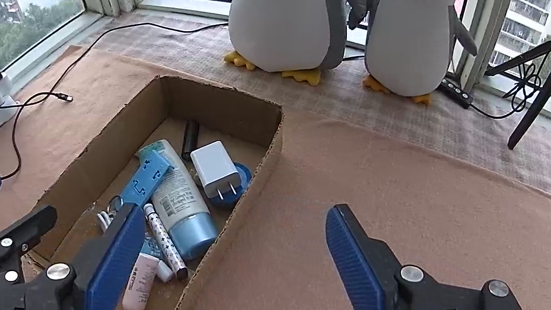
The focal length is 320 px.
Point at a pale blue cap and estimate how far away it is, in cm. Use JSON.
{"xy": [193, 233], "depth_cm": 26.9}
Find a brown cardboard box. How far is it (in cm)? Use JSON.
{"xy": [245, 123], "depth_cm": 36.2}
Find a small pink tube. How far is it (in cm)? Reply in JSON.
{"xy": [142, 278], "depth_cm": 23.8}
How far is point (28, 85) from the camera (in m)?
0.523
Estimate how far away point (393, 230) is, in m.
0.281
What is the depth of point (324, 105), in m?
0.416
